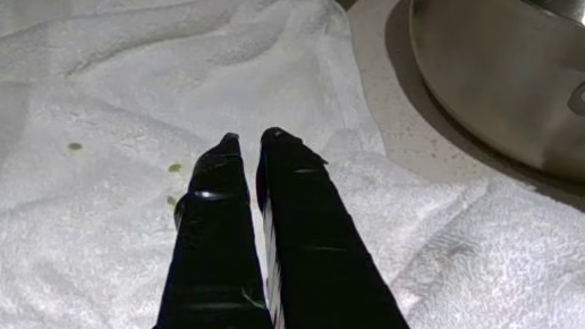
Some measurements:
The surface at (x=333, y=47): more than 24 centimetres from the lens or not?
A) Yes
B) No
A
